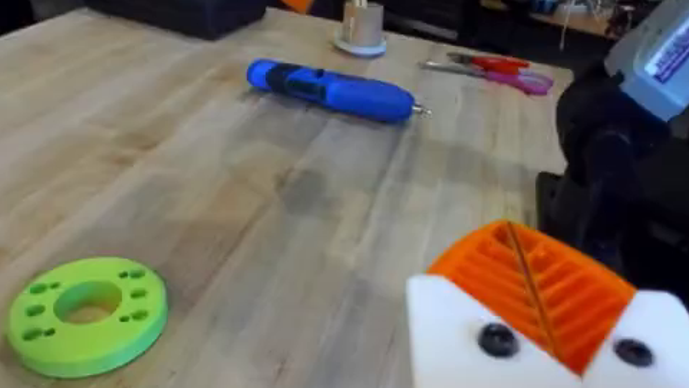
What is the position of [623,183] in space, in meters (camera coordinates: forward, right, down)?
(0.387, 0.214, -0.008)

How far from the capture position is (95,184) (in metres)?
0.473

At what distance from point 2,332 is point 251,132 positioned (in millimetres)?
307

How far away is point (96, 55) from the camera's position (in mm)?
701

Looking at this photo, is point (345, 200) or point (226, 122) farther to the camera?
point (226, 122)

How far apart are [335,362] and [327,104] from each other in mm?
360

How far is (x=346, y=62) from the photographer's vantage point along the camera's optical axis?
781 millimetres

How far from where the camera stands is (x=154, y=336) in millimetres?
336

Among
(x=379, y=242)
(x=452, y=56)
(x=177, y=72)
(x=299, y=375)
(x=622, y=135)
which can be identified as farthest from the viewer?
(x=452, y=56)

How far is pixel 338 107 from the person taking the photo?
0.624m

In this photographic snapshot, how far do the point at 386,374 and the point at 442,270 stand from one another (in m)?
0.221

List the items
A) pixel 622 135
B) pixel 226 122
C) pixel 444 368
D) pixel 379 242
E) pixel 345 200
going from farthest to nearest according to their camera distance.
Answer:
1. pixel 226 122
2. pixel 345 200
3. pixel 379 242
4. pixel 622 135
5. pixel 444 368

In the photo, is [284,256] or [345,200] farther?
[345,200]

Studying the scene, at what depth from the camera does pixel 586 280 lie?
0.129 metres

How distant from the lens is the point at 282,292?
0.385 m

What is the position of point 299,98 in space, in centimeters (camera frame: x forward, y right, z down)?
(65.9, -5.5, -11.8)

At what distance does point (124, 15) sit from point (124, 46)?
0.359 ft

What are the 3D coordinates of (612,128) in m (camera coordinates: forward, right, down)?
(0.397, 0.209, -0.051)

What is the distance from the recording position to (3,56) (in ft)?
2.202

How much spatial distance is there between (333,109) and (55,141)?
0.294 metres

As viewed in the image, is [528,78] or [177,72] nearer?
[177,72]

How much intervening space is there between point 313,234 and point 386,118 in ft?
0.746

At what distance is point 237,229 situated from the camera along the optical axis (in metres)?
0.440
